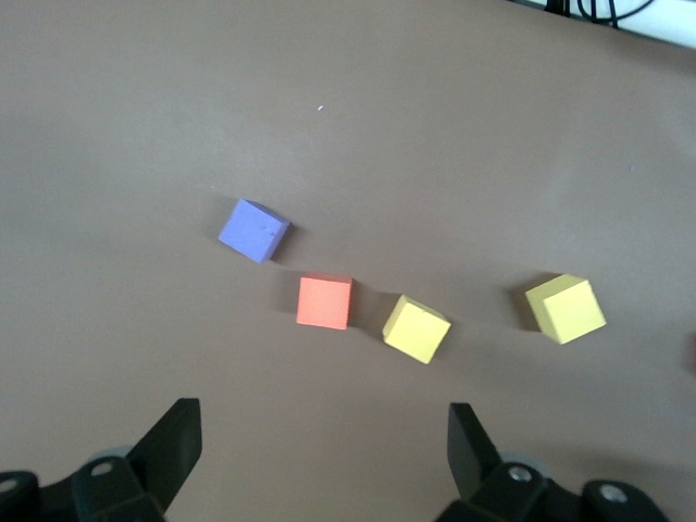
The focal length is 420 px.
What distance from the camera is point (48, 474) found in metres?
0.626

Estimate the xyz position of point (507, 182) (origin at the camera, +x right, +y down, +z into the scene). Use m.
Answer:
(0.209, -0.112, 0.565)

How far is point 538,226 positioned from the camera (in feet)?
1.872

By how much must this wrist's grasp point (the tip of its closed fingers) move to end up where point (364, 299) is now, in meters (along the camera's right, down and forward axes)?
(0.029, -0.015, 0.423)

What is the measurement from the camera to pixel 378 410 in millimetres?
605

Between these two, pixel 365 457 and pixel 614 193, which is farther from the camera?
pixel 365 457

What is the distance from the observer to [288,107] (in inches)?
22.05

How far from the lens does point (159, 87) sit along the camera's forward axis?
0.561 metres

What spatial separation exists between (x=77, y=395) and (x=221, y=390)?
0.701 ft

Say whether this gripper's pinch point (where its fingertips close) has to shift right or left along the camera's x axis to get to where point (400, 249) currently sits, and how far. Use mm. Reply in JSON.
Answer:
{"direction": "right", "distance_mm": 78}

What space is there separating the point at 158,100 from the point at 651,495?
894 millimetres

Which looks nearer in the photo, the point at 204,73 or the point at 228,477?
the point at 204,73

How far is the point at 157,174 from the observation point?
1.884ft

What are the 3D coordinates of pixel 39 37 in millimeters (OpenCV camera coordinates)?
(-414, -303, 557)

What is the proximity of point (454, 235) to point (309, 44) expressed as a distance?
12.51 inches

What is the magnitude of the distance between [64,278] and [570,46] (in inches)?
29.84

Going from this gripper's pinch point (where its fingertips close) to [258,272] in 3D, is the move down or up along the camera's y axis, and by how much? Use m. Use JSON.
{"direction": "up", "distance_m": 0.053}

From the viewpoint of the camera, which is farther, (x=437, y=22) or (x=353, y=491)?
(x=353, y=491)

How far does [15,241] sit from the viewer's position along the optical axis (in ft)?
1.933

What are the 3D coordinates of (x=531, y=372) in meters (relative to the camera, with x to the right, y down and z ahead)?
(0.255, 0.151, 0.594)

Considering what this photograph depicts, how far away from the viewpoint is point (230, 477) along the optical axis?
2.041 ft

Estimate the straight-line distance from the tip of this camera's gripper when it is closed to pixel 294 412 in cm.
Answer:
47.5

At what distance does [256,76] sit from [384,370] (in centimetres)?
43.7

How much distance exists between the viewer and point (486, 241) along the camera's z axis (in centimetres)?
57.4

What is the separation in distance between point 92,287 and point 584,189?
694 mm
